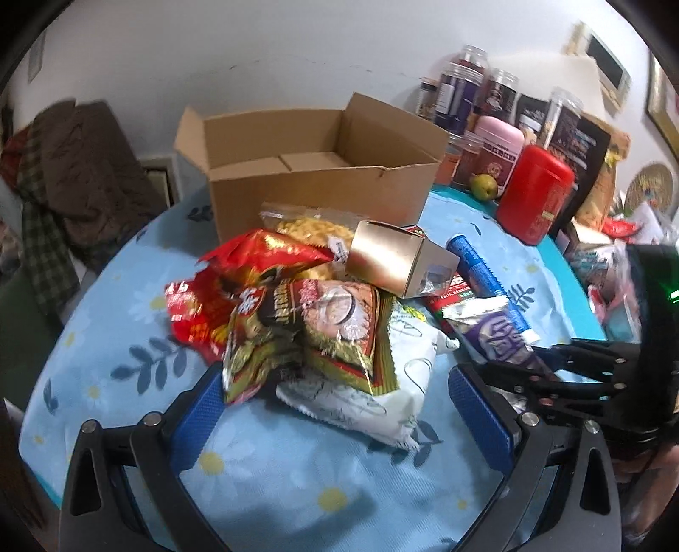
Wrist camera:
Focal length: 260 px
distance camera the green fruit seen at (484, 187)
Report lengths in cm. No need to be exact.

39

What's the z-distance of the blue flowered cloth seen at (297, 480) from the camera (cm)? No need to be exact.

11

The gold box seen at (395, 259) — depth (cm)? No need to be exact.

14

What distance is the white bag seen at (410, 377) from the camera at (cm)? No need to be exact.

13

What's the distance to the red canister seen at (535, 200) from the camera position (cm)? No need to be exact.

29

Tell me how far into the scene the yellow snack bag seen at (314, 225) sits, measured from the camera. Report lengths in cm. No need to be exact.

20

I'm wondering how far the gold box seen at (395, 259) is from the red canister seen at (535, 200). Report lengths in cm. No need to be exact.

33

